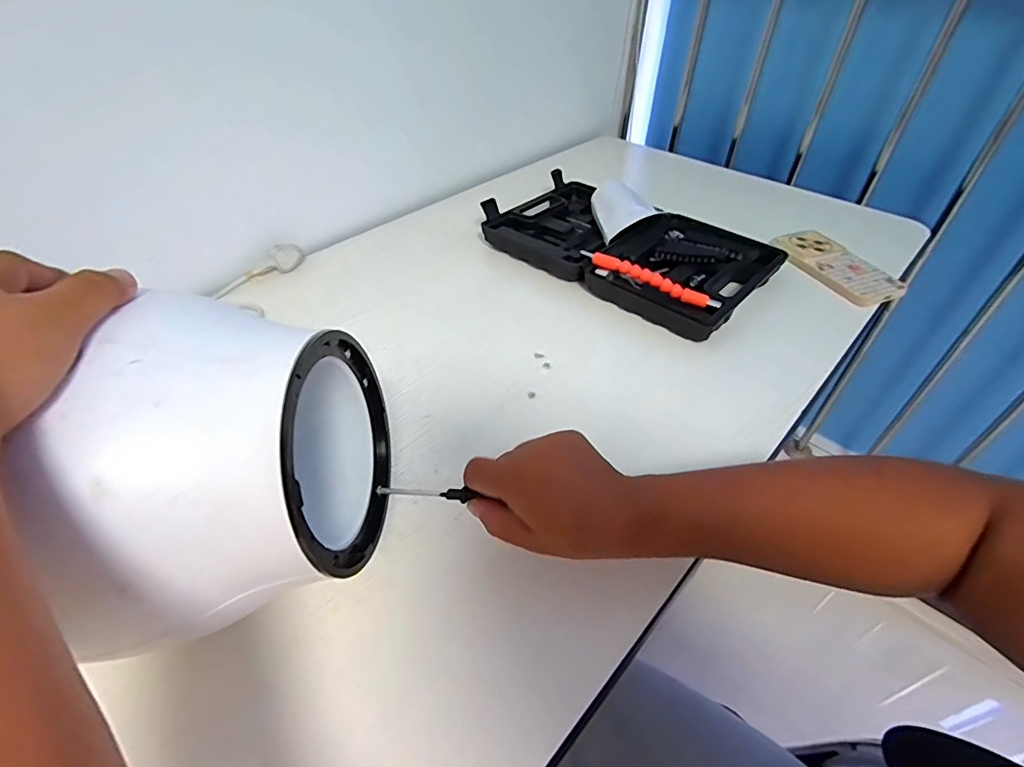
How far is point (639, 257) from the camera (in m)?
0.631
